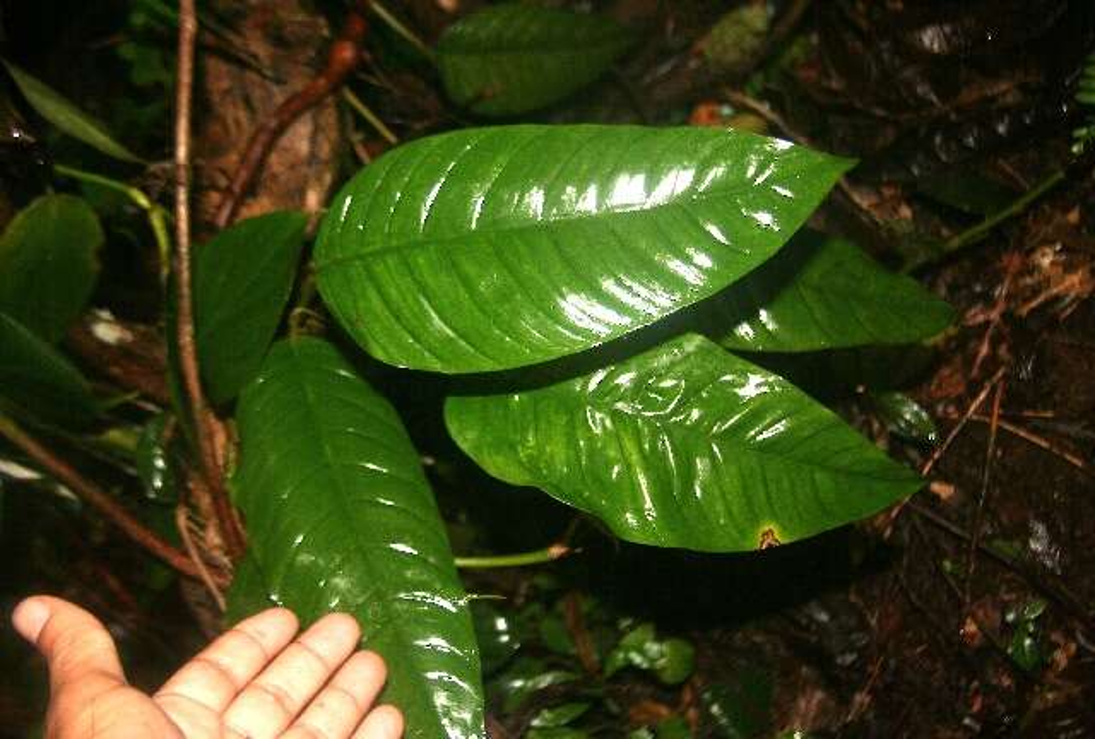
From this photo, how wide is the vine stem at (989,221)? 0.8 cm
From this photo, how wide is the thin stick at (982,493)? 0.4 cm
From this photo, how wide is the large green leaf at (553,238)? 10.1 cm
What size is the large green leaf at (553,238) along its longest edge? 23.5 cm
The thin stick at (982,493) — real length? 14.2 cm
